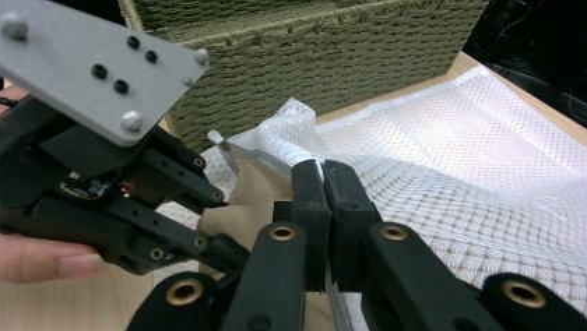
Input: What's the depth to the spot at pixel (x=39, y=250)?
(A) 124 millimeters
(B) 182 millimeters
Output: (A)
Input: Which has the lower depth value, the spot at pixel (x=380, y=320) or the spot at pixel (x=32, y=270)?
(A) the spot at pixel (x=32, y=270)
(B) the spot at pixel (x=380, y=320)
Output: (B)
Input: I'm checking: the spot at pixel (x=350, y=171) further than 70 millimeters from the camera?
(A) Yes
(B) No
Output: (A)
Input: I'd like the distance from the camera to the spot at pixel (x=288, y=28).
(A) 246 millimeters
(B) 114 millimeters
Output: (A)
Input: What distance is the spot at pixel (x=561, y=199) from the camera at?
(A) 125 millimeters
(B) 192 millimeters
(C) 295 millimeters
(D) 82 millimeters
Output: (C)
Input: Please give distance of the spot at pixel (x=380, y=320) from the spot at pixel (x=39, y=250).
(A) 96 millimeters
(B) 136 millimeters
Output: (B)
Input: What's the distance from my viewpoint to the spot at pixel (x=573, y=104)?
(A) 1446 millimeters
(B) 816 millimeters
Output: (A)
